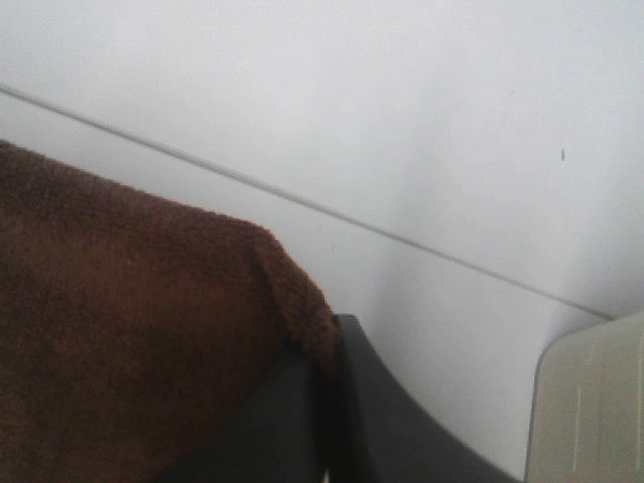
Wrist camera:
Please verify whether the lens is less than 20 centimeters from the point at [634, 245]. No.
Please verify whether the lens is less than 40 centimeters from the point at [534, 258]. Yes.
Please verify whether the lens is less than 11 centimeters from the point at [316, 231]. No.
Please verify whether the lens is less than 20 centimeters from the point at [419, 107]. No.
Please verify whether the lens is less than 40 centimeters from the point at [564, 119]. Yes.
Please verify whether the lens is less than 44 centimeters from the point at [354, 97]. Yes.
